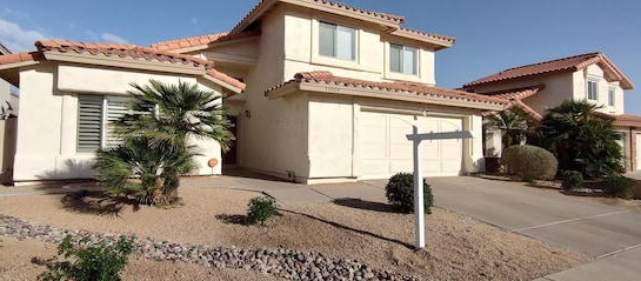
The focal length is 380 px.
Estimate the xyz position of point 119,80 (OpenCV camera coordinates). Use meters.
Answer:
(-5.23, -1.56, 9.61)

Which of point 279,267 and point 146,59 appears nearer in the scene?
point 279,267

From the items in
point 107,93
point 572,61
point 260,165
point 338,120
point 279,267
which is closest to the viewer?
point 279,267

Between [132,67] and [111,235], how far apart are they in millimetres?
5481

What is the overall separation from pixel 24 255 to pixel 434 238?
5.72 m

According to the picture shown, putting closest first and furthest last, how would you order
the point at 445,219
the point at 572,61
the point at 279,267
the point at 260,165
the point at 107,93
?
the point at 279,267
the point at 445,219
the point at 107,93
the point at 260,165
the point at 572,61

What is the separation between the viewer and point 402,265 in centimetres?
520

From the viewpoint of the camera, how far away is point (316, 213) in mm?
7280

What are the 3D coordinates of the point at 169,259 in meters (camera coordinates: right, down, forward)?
(-1.99, 1.56, 4.94)

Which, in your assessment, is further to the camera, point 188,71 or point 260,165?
point 260,165

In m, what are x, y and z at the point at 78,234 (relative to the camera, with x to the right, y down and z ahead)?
(-3.71, 1.44, 5.67)

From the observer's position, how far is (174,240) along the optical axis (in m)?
5.67

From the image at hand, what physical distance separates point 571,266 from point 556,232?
1.98 metres

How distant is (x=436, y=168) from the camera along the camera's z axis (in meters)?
14.0

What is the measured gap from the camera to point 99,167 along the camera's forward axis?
6504 millimetres

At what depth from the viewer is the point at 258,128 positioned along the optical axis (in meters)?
14.3

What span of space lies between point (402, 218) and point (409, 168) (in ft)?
20.4

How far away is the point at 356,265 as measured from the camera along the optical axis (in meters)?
5.13

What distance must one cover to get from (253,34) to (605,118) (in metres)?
17.5

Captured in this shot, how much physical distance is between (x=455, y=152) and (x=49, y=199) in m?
12.8

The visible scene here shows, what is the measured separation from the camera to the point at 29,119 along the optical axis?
898cm

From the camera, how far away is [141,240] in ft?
18.3

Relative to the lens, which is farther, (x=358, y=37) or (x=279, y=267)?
(x=358, y=37)
